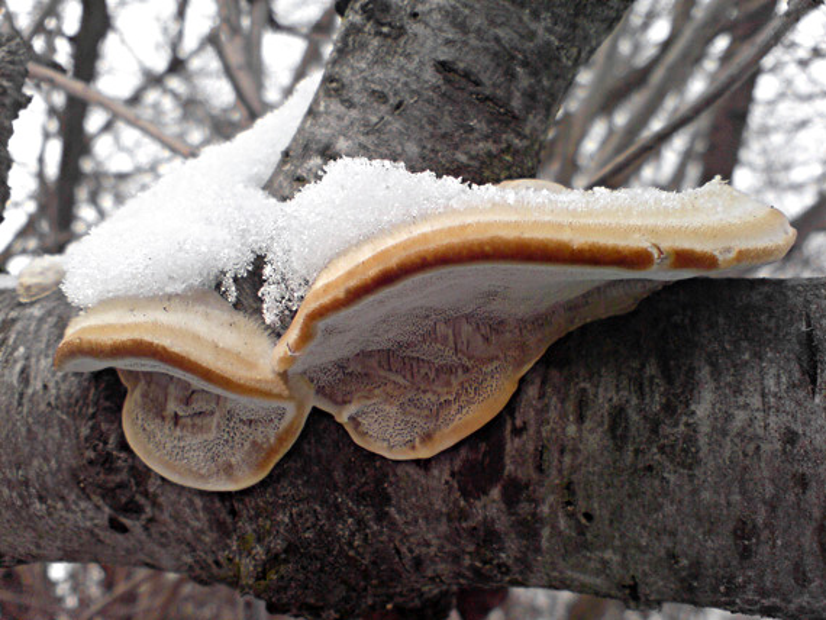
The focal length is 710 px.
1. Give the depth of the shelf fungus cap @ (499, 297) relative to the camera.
13.0 cm.
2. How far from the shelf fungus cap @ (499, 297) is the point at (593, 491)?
4.1 cm.
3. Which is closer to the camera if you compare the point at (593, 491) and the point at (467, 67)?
The point at (593, 491).
